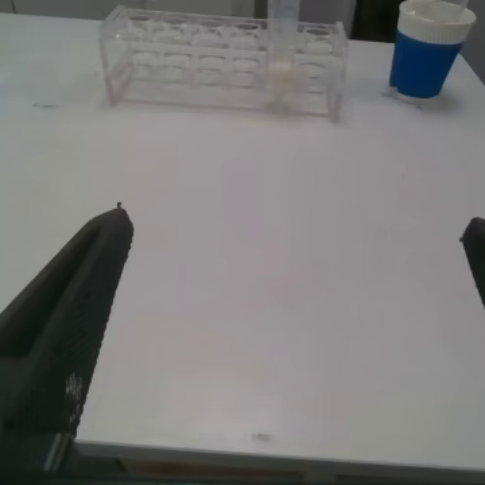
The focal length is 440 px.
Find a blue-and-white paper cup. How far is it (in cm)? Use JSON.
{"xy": [435, 22], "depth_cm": 42.4}
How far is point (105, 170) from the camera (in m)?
0.369
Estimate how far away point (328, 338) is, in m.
0.262
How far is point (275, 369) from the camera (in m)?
0.246
